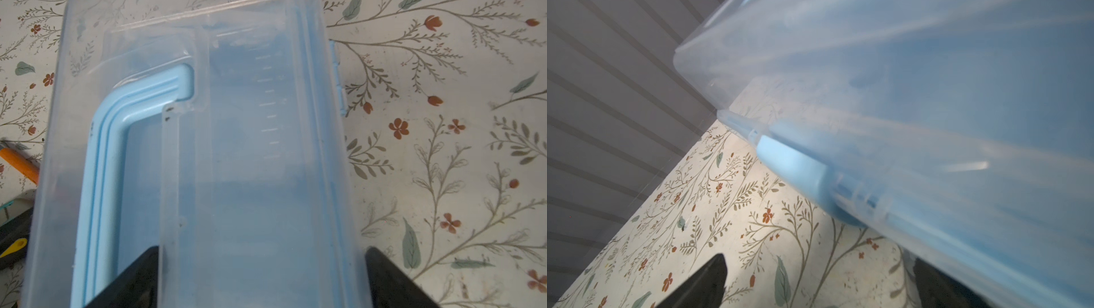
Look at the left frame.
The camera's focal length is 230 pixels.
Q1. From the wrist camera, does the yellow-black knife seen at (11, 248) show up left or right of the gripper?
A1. That's left.

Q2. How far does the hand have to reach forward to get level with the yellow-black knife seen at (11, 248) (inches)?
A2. Approximately 3.5 inches.

